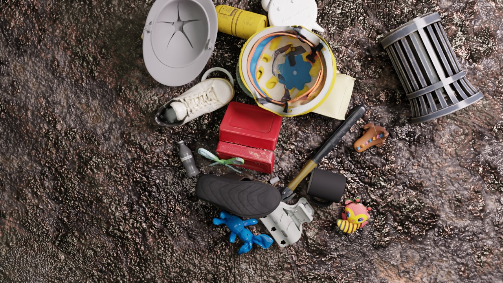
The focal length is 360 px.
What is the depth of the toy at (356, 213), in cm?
100.0
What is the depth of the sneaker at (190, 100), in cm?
98.0
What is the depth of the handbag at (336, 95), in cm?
95.0
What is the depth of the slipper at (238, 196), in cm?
100.7
